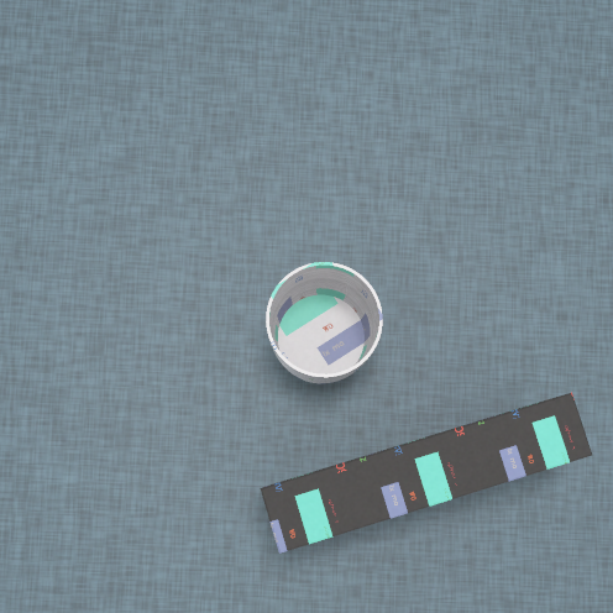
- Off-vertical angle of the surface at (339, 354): 90°
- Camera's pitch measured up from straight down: 9°
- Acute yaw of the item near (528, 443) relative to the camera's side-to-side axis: 17°
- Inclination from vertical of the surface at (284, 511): 90°
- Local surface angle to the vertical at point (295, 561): 90°
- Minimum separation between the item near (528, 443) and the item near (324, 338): 4.0 cm
